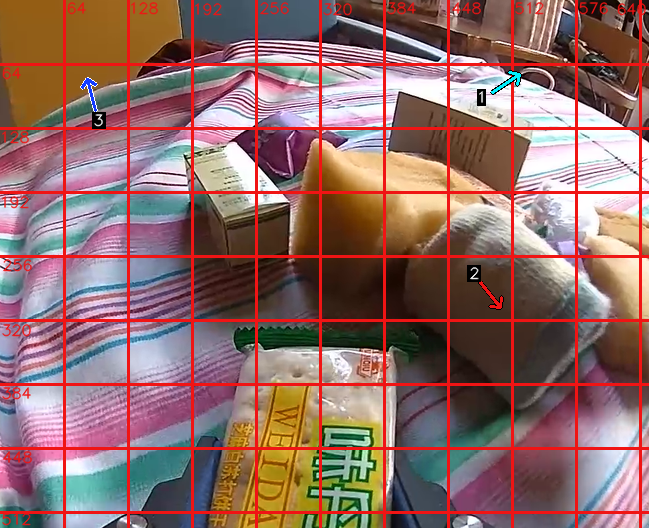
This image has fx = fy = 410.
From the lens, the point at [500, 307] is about 0.131 m away.
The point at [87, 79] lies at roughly 0.663 m from the camera.
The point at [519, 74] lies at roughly 0.910 m from the camera.
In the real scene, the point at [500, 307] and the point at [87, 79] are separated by 0.849 m, point to point.
